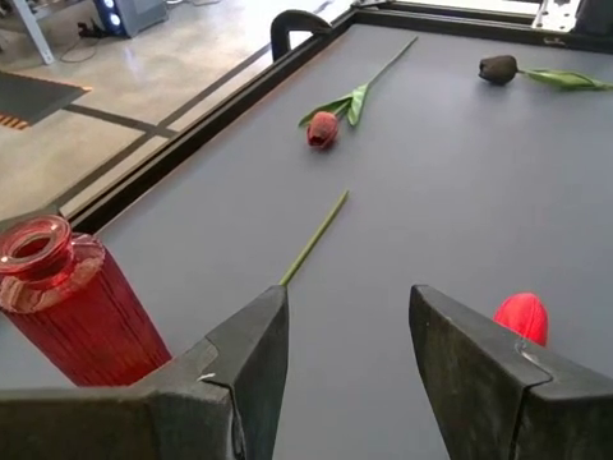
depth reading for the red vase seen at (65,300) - 0.193 meters
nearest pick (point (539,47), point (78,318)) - Point (78,318)
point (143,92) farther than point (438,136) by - 2.022 meters
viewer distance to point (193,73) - 2.627 meters
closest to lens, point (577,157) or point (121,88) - Point (577,157)
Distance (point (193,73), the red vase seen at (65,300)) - 2.708 meters
